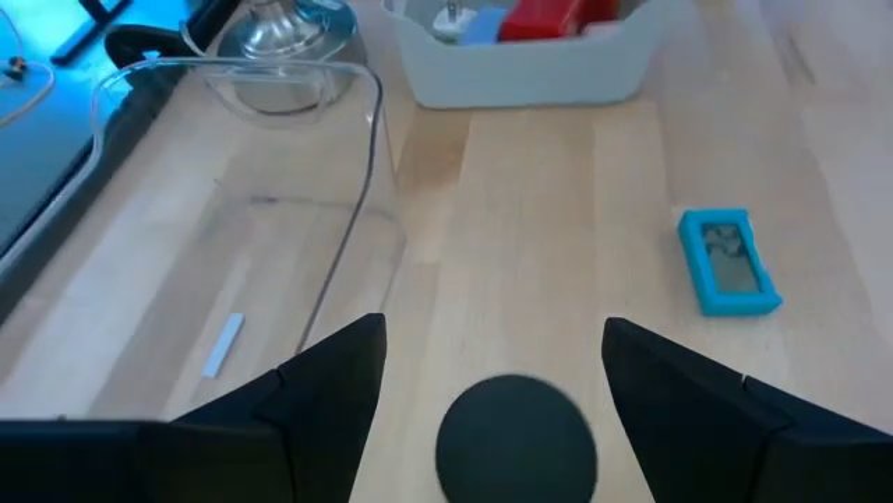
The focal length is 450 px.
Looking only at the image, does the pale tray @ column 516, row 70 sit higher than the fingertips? yes
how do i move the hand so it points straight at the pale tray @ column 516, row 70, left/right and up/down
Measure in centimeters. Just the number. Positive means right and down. 4, -7
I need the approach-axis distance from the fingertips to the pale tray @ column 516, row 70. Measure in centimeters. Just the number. 26
